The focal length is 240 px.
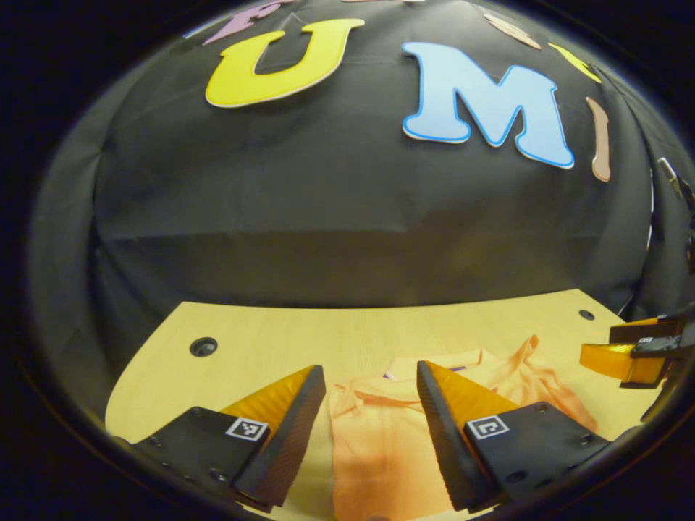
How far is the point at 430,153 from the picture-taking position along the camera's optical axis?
34.6 cm

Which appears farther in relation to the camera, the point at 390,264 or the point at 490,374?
the point at 390,264

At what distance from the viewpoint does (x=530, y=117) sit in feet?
0.89

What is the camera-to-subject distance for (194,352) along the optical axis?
32.1 cm

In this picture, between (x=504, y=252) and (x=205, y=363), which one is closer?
(x=205, y=363)

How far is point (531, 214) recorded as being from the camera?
0.36 m

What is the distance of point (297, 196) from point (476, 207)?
0.33 meters

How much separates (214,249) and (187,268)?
0.11 m

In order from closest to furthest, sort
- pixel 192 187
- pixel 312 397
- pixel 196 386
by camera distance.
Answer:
pixel 312 397
pixel 196 386
pixel 192 187

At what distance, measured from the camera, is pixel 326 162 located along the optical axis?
1.204 ft

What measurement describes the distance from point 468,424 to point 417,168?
0.40 meters

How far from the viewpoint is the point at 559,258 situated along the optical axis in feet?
1.32

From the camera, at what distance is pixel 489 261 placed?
415 millimetres

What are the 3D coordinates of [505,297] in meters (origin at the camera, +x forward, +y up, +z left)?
(0.458, -0.102, -0.379)

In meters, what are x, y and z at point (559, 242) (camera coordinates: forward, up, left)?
(0.382, 0.056, -0.505)

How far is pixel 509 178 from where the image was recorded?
334mm

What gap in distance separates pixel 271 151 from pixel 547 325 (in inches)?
27.41

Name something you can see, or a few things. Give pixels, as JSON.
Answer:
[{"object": "shirt", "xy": [378, 449]}]
